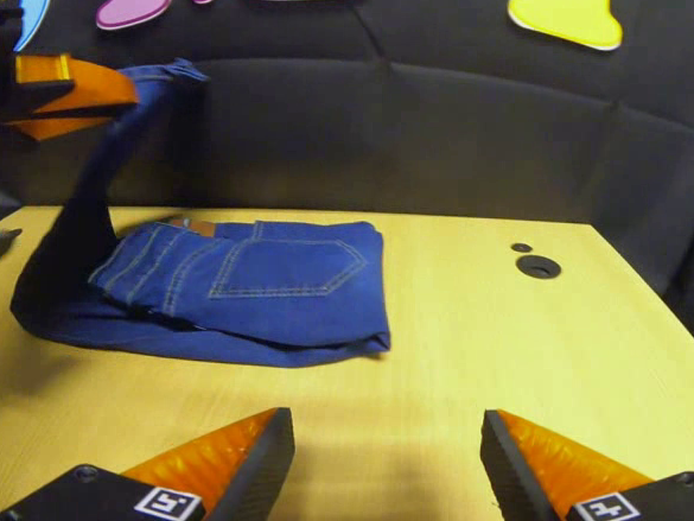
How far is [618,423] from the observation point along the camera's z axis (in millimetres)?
194

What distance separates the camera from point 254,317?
293 mm

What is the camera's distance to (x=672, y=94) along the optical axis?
31.4cm

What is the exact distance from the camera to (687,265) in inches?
17.51

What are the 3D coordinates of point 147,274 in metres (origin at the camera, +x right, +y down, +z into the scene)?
(-0.185, 0.015, 0.318)

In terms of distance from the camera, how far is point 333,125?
1.401ft

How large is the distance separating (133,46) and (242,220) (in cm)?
31.5

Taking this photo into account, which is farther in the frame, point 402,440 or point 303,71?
point 303,71

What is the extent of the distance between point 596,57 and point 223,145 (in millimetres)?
484

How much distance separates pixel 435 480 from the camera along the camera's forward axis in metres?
0.182

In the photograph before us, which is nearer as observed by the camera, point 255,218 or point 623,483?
point 623,483

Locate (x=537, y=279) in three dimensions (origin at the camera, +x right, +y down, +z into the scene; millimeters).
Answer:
(201, 24, 365)

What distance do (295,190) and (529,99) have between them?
0.329 m

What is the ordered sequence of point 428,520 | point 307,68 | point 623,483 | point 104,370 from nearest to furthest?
point 623,483 < point 428,520 < point 104,370 < point 307,68

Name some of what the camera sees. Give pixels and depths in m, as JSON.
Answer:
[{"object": "jeans", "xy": [240, 286], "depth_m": 0.313}]

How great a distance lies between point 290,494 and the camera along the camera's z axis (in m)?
0.177

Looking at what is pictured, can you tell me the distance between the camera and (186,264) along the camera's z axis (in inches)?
12.90

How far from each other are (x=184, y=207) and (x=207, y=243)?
0.761 feet
